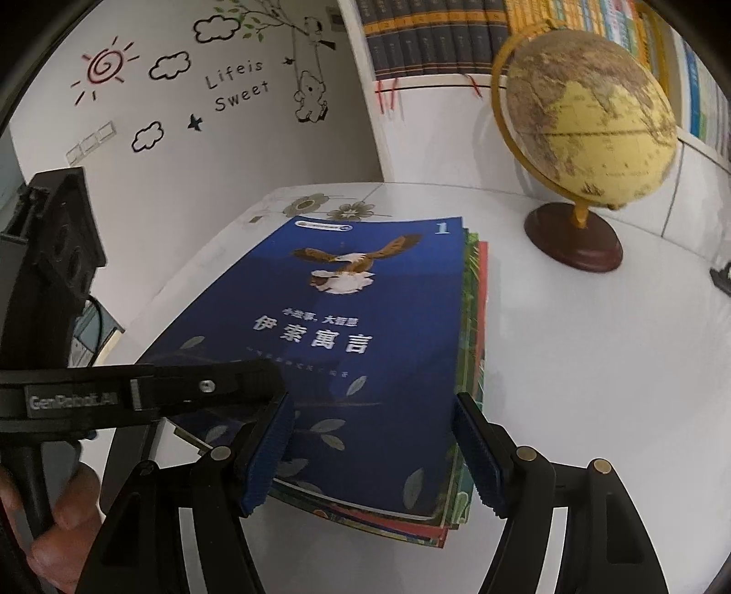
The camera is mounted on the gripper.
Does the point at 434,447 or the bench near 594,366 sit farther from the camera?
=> The bench near 594,366 is further away.
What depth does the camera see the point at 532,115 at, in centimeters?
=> Somewhere near 15.8cm.
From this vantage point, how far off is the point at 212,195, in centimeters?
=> Close to 117.5cm.
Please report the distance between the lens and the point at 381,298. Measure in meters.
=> The point at 381,298 sits about 0.170m away.
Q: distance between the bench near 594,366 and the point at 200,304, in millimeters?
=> Around 303mm, point to point.
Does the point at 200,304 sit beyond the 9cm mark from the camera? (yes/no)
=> Yes.
